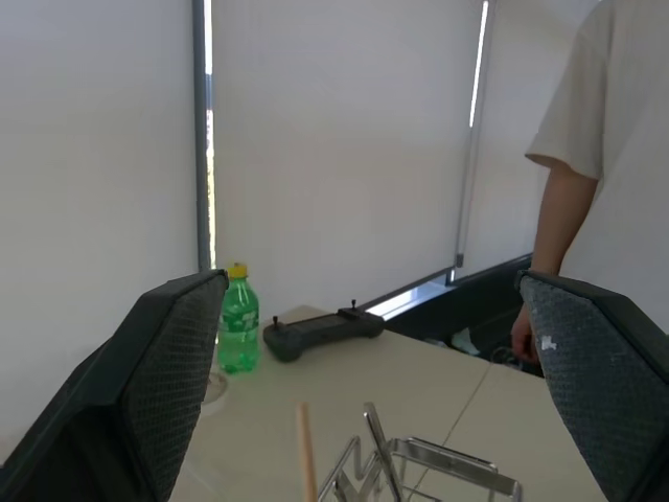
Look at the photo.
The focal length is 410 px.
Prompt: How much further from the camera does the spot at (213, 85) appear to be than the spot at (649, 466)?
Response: about 78.3 cm

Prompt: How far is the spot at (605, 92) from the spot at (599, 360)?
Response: about 79.3 cm

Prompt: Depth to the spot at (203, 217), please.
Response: about 89.1 cm

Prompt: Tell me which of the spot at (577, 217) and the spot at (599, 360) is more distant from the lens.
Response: the spot at (577, 217)

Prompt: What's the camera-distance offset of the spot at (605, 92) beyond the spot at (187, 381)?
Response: about 60.7 cm

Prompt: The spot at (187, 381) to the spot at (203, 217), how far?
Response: about 85.9 cm

